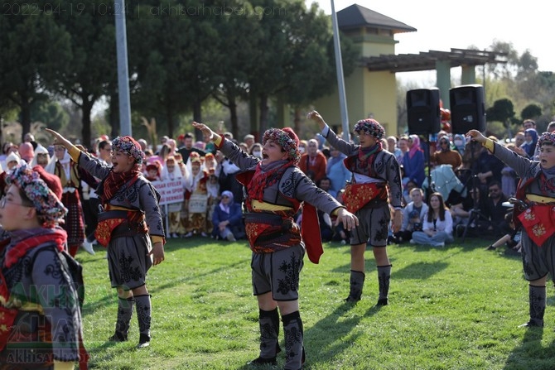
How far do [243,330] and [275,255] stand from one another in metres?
1.84

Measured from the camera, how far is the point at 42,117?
2101 inches

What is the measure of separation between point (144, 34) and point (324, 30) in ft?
31.9

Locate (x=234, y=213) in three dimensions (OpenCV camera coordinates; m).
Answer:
(-0.85, 0.56, 14.23)

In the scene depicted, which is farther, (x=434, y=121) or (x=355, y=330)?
(x=434, y=121)

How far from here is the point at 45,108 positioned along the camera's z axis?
5059 centimetres

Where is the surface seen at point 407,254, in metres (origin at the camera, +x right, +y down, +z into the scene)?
(2.12, 1.14, 11.66)

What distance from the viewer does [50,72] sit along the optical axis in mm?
25484

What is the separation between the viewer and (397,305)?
7828 millimetres

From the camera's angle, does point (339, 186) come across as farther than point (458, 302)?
Yes

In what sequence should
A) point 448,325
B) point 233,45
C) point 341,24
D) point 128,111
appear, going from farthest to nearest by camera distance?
point 341,24, point 233,45, point 128,111, point 448,325

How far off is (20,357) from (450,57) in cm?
2735

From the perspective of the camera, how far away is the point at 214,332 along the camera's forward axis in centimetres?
699

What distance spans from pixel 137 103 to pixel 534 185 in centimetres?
2392

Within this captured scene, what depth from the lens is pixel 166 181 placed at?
47.8ft

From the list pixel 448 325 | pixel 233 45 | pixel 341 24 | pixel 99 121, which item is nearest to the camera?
pixel 448 325

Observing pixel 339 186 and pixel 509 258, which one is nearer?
pixel 509 258

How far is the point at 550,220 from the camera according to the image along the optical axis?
6227 mm

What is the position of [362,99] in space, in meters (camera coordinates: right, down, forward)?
(4.13, -4.15, 34.66)

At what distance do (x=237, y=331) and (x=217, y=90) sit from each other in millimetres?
25381

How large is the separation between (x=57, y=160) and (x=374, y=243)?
5131 mm

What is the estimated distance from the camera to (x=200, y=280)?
988 cm

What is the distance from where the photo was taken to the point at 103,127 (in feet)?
153
